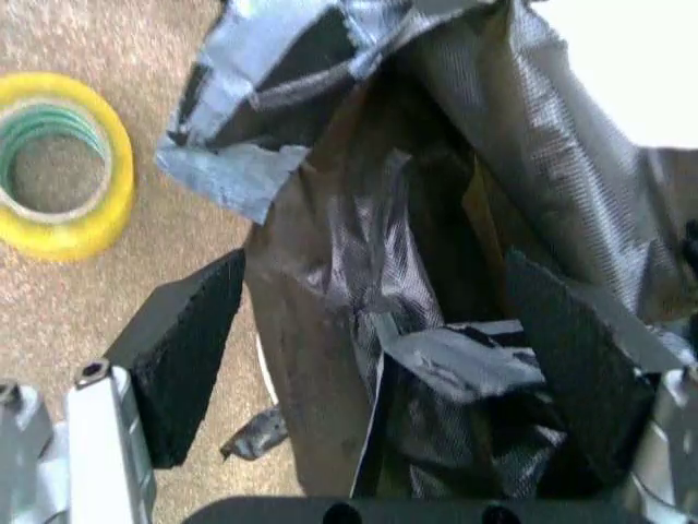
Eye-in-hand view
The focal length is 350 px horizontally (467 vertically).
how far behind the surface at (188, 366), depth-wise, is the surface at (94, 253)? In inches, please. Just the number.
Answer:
10.2
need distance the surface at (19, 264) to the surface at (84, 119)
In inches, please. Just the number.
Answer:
4.6
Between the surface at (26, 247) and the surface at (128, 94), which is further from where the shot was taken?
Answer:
surface at (128, 94)
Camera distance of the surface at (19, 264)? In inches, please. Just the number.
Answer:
12.5
